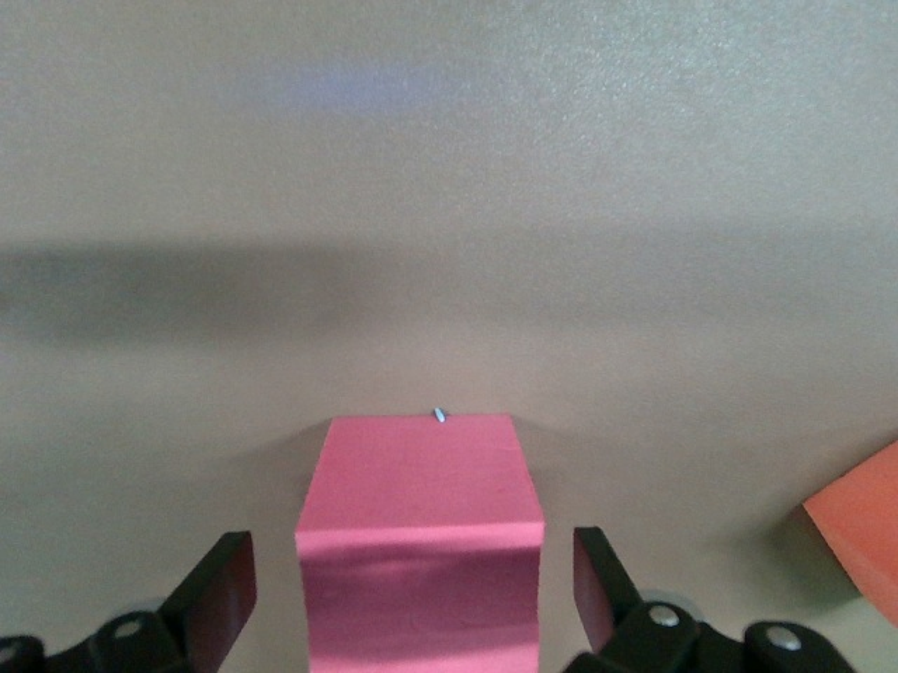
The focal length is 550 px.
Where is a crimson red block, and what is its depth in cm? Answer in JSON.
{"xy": [420, 527], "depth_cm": 12.2}
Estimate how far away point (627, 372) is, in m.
0.18
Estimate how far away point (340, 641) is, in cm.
12.8
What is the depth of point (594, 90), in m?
0.15
